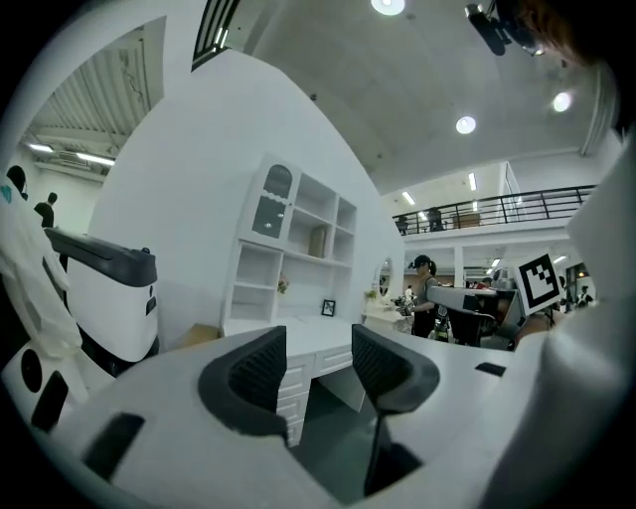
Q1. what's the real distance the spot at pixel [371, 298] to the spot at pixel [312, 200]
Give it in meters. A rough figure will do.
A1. 1.45

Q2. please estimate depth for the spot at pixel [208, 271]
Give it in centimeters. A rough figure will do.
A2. 88

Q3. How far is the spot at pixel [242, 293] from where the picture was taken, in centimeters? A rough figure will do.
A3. 101

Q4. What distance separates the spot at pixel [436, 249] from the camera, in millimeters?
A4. 3822

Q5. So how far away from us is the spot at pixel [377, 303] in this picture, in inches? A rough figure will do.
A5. 76

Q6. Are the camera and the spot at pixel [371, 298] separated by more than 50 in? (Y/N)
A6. Y

